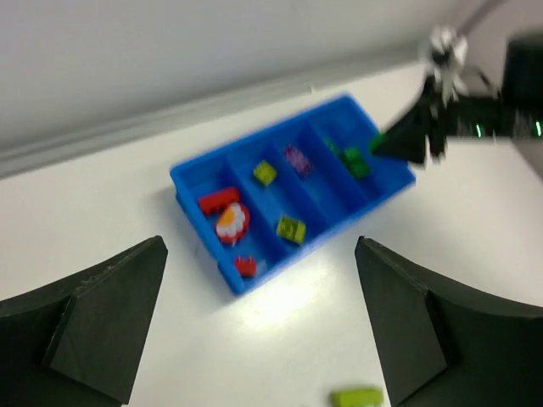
(1) The purple brick: still ahead of the fingertips after they advance 80 centimeters in the direction they face? Reply YES or NO.
Solution: NO.
(2) how far left or right do the fingers have to go to be in line with the purple brick
Measure in cm. Leave out the unit. Positive means left.
Solution: -4.5
